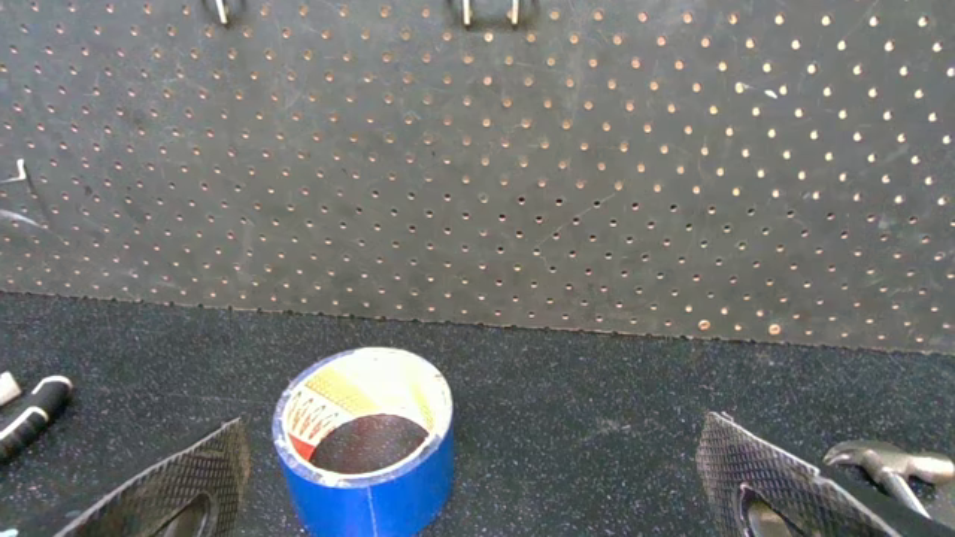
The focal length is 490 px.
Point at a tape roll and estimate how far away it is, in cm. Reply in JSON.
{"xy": [363, 430], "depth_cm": 29.5}
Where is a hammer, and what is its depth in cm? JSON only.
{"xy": [887, 463], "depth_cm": 25.8}
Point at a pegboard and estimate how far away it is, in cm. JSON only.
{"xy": [645, 166], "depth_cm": 31.8}
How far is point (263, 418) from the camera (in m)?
0.303
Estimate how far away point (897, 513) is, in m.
0.061
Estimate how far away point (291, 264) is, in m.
0.384
